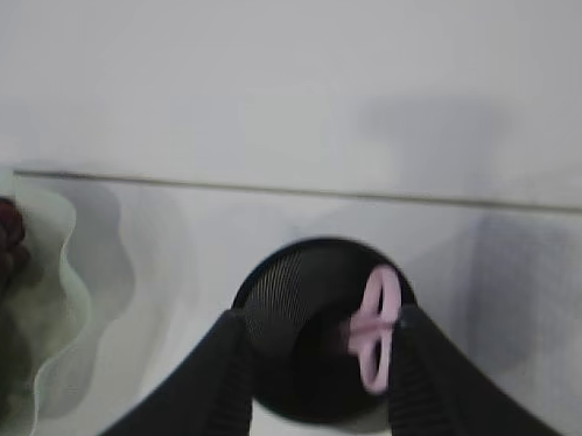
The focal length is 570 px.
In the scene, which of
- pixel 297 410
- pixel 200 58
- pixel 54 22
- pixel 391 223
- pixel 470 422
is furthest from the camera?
pixel 54 22

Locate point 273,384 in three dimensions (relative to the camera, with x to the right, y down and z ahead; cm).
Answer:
(-0.7, 7.2, 25.1)

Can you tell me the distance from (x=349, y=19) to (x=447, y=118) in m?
0.121

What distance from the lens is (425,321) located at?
0.359 feet

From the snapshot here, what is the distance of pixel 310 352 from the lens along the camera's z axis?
272 mm

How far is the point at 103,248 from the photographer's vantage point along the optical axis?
1.345 ft

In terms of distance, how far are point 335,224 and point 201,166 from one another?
0.113 m

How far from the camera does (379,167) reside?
1.231 feet

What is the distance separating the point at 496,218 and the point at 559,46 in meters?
0.135

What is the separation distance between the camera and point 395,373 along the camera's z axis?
11.1cm

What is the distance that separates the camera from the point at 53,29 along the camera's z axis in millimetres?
522

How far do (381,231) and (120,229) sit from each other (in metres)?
0.186

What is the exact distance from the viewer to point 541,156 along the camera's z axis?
347 mm

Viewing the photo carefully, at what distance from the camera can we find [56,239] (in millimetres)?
395

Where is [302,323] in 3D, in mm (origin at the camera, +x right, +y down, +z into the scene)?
(6, 50, 274)

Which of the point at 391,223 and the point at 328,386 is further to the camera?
the point at 391,223

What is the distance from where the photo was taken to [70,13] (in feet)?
1.725

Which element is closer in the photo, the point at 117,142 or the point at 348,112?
the point at 348,112

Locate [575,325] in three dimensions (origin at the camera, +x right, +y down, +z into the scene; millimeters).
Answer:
(152, 58, 302)

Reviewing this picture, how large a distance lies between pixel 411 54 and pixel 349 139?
0.081 meters

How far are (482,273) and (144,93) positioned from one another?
0.963 ft

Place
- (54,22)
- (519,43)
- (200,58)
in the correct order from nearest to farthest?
1. (519,43)
2. (200,58)
3. (54,22)

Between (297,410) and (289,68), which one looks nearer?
(297,410)
